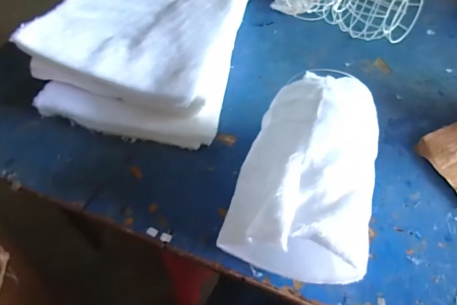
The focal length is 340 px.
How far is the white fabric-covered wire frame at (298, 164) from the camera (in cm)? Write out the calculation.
Endpoints: (307, 71), (307, 282)
Physical size ~ 25.3 cm
Size in pixels = 282 - 71 = 211 px
Distance from the camera = focal length * physical size / size in pixels = 340 * 25.3 / 211 = 40.8 cm
